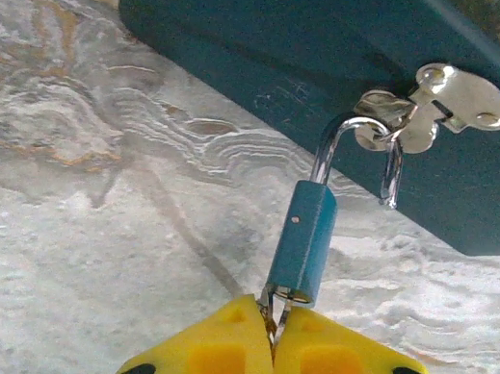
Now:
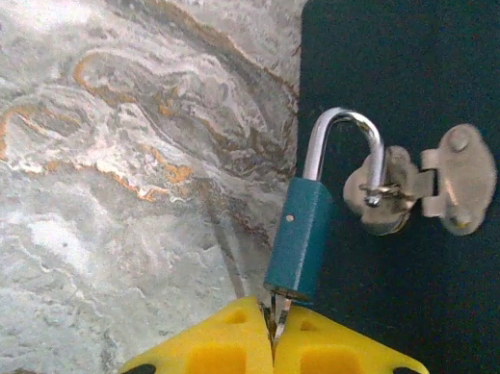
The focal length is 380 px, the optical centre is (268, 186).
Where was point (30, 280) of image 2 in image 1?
out of view
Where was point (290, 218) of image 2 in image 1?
moved
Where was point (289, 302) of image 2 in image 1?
on the gripper
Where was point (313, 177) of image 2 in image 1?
moved
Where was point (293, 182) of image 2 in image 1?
moved
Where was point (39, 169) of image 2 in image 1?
out of view
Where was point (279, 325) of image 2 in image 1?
on the gripper
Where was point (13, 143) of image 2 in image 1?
out of view
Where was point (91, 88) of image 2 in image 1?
out of view
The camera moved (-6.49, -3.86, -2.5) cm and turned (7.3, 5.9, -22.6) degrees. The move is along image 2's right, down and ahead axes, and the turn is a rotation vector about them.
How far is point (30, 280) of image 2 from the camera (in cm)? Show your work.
Same point in image 1: out of view, so can't triangulate
Estimated depth ≈ 9.0 cm
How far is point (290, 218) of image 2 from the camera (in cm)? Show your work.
Same point in image 1: it moved, so can't triangulate
Estimated depth ≈ 8.2 cm
